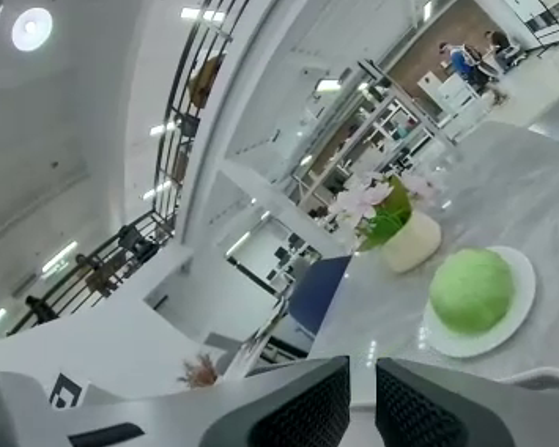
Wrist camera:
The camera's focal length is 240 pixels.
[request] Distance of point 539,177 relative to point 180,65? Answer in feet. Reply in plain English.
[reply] My estimate is 13.2 ft.
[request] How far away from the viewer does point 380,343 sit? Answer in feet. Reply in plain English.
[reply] 1.1 ft from the camera.
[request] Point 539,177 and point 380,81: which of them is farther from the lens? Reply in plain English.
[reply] My answer is point 380,81.
